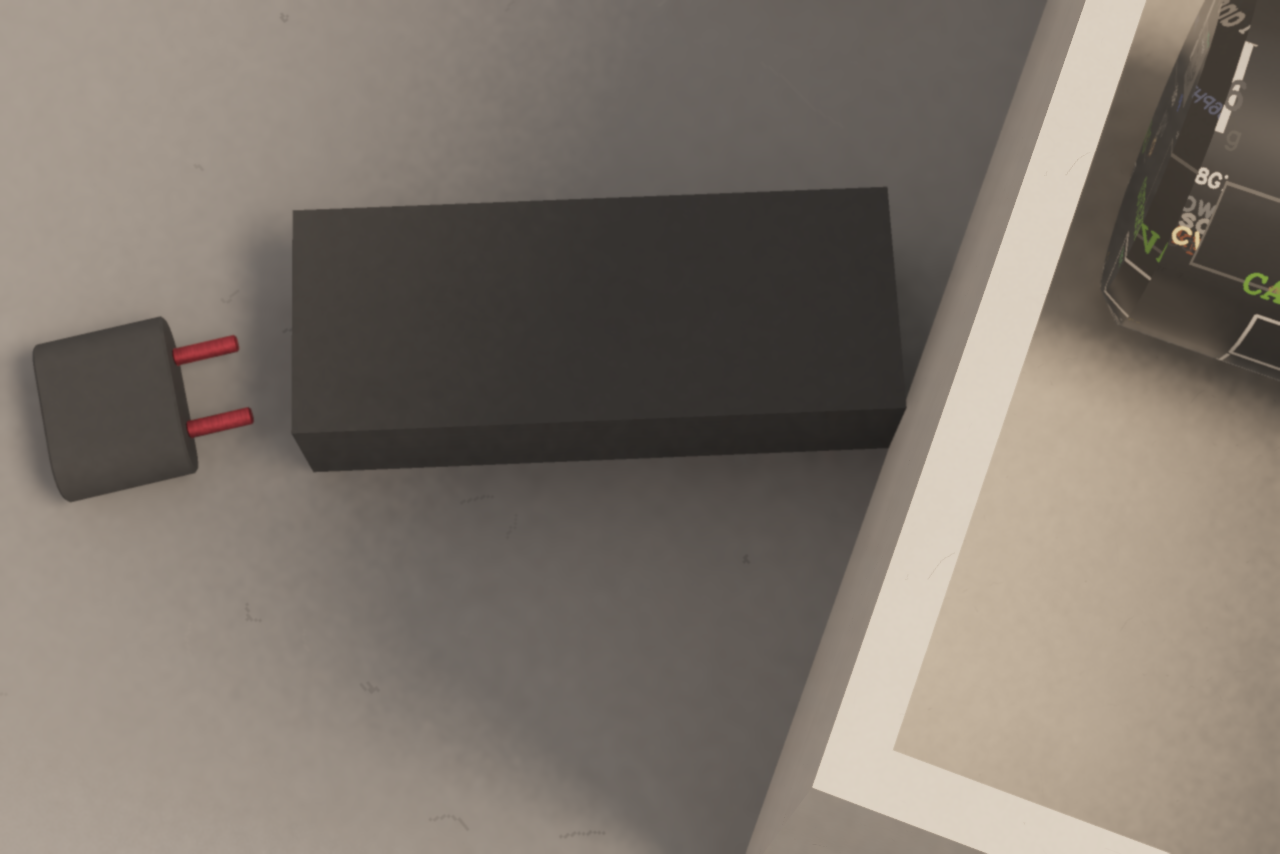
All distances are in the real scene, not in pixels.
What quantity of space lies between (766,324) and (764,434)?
0.027m

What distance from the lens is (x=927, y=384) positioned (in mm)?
373

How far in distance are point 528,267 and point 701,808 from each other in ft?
0.435

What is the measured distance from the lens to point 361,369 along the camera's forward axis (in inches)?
18.28

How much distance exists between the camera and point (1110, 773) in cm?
46.8

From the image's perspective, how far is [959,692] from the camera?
1.554ft

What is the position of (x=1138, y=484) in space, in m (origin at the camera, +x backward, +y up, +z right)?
(-0.489, -0.014, 0.121)

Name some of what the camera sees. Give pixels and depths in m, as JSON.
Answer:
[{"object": "plug", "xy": [123, 407], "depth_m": 0.477}]

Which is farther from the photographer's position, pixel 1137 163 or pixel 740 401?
pixel 1137 163

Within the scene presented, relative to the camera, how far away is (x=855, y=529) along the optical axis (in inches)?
19.22

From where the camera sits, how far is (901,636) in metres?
0.258

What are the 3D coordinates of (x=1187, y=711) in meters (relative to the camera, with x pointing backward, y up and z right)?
(-0.473, -0.067, 0.129)

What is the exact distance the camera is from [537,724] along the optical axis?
47.4 centimetres

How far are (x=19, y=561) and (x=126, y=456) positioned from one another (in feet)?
0.129

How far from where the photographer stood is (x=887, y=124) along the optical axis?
1.703 ft

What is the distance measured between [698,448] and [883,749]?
236mm

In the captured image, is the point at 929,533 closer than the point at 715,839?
Yes
